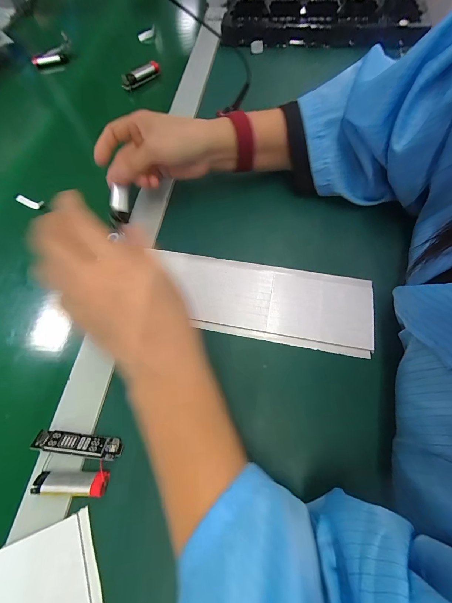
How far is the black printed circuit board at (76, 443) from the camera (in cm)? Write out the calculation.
Opposite edges: (32, 441), (122, 451)
Real span ≈ 7.3 cm
Apparent span = sqrt((122 - 32)^2 + (451 - 441)^2) = 91 px
Focal length ≈ 270 px
Depth = focal length * real span / apparent span = 270 * 7.3 / 91 = 21.7 cm
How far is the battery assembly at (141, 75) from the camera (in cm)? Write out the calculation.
Opposite edges: (122, 86), (159, 66)
Real span ≈ 6.8 cm
Apparent span = sqrt((159 - 122)^2 + (86 - 66)^2) = 42 px
Depth = focal length * real span / apparent span = 270 * 6.8 / 42 = 43.7 cm
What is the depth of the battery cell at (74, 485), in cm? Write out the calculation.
Opposite edges: (32, 483), (107, 483)
Real span ≈ 5.9 cm
Apparent span = 107 - 32 = 75 px
Depth = focal length * real span / apparent span = 270 * 5.9 / 75 = 21.2 cm
